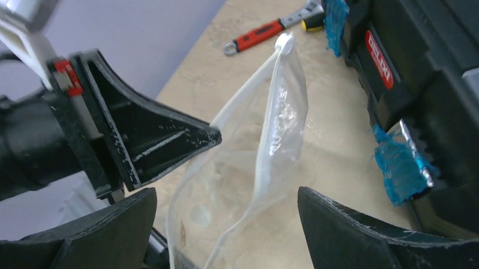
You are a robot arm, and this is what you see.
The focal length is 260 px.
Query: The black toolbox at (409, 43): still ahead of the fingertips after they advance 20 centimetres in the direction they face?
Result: No.
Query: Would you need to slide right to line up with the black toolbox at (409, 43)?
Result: Yes.
